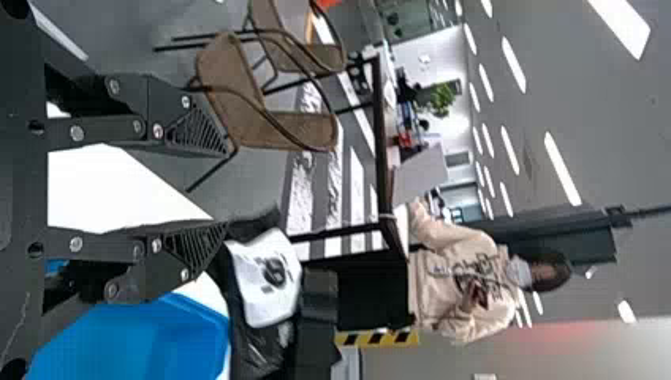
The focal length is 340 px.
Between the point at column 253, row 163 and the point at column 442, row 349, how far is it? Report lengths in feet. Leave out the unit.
5.7
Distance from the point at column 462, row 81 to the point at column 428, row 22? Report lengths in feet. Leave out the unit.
6.9
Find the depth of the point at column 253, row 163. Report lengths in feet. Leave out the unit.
7.6
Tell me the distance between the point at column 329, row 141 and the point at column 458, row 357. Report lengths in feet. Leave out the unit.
5.4
